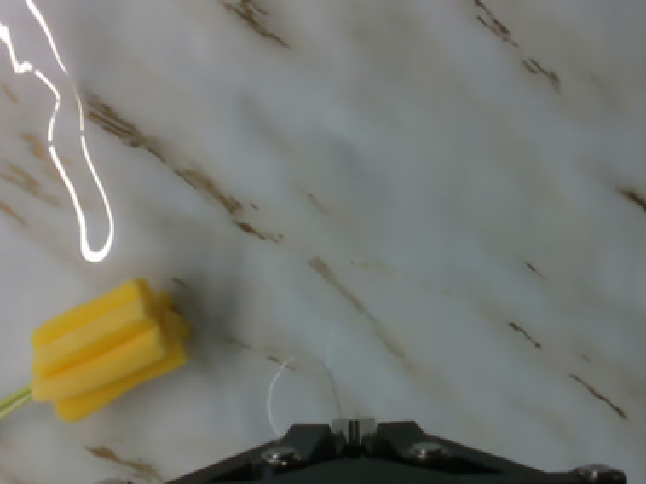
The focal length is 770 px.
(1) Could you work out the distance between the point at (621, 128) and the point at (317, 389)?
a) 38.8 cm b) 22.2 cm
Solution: b
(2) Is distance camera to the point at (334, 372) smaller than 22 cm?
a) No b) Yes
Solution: a
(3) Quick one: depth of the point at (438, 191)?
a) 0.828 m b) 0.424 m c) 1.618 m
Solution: b
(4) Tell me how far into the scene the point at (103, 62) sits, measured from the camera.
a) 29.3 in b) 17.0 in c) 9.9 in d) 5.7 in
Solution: b
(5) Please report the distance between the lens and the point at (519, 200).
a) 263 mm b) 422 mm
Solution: b
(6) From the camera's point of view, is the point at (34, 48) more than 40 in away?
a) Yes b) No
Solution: b
